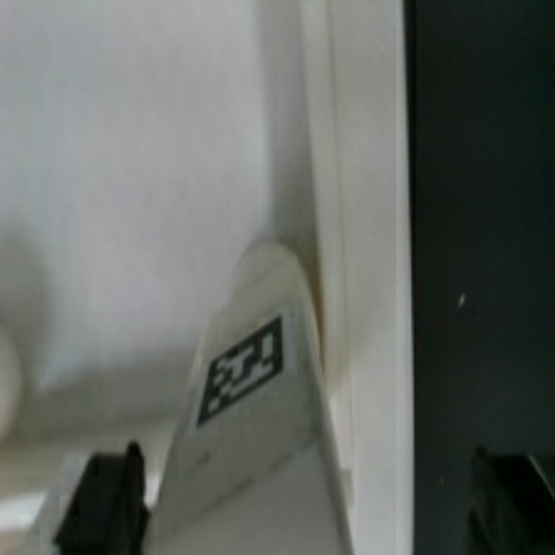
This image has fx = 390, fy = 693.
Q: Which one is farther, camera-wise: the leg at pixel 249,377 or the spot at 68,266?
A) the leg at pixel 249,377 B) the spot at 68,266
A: B) the spot at 68,266
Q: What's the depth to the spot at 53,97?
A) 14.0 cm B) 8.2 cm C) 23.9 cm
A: A) 14.0 cm
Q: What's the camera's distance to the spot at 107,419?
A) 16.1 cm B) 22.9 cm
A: A) 16.1 cm
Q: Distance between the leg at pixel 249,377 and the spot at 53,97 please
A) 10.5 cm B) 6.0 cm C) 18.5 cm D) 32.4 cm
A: A) 10.5 cm
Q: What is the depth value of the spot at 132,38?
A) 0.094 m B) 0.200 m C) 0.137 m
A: C) 0.137 m
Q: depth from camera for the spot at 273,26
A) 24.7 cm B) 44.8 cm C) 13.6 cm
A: C) 13.6 cm
